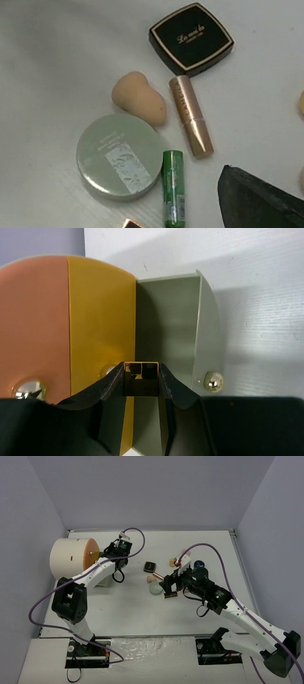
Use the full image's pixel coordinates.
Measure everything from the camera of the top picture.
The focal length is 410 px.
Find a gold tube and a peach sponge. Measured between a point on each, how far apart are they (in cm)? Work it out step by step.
Gold tube: at (191, 116), depth ≈ 37.4 cm
Peach sponge: at (139, 100), depth ≈ 37.0 cm
Difference in the image plane ≈ 5.0 cm
Depth difference = 37.4 - 37.0 = 0.4 cm
Total distance = √(difference in the image plane² + depth difference²) = √(5.0² + 0.4²) = 5.0 cm
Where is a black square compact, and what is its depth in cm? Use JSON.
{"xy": [191, 37], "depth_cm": 40.5}
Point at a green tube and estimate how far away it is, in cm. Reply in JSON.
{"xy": [172, 188], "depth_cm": 35.0}
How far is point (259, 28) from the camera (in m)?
0.424
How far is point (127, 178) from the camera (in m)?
0.346
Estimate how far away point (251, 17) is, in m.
0.430
